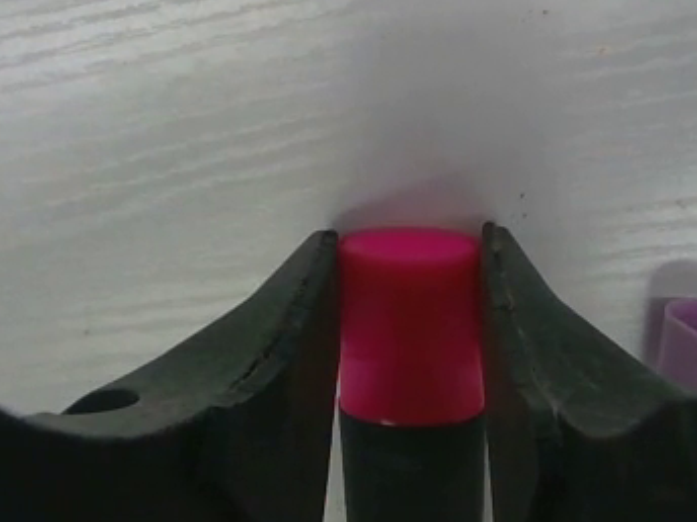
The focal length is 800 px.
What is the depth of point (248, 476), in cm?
6.8
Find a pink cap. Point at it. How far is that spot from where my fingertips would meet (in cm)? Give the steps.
Where the fingertips would meet: at (413, 248), depth: about 14.9 cm
Pink cap: at (412, 346), depth: about 14.0 cm
Ahead = object depth - fingertip depth = 14.0 - 14.9 = -0.9 cm
Right of the fingertips: about 0.0 cm
Down from the fingertips: about 1.6 cm
Total distance = sqrt(ahead^2 + right^2 + down^2) = sqrt((-0.9)^2 + 0.0^2 + 1.6^2) = 1.8 cm
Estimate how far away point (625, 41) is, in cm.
14.0
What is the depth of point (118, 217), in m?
0.151
